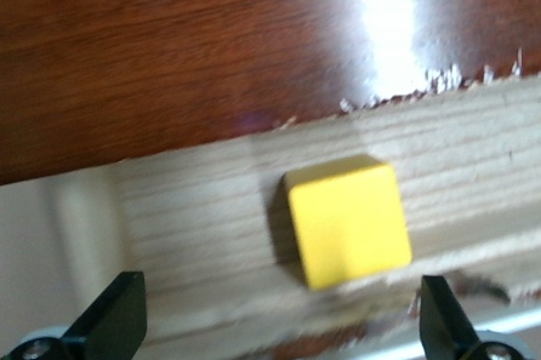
1. Give your best guess for how wide the block is.
A. 4.5 in B. 6.6 in C. 2.1 in D. 3.0 in
C
2. Who's farther from the camera here, the block or the drawer?
A. the drawer B. the block
A
